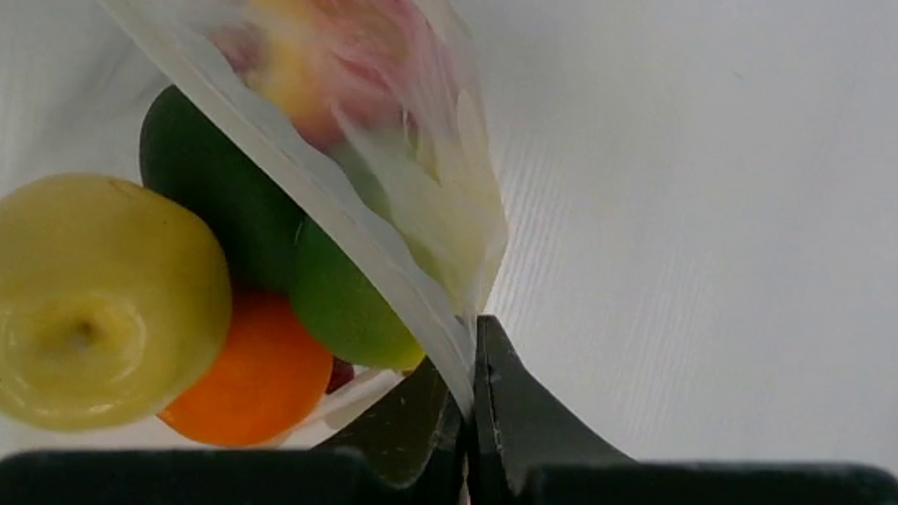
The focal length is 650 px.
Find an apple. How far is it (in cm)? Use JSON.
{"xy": [99, 298], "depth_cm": 16.1}
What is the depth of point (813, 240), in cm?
40.2
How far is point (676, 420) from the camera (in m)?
0.401
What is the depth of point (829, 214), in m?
0.401
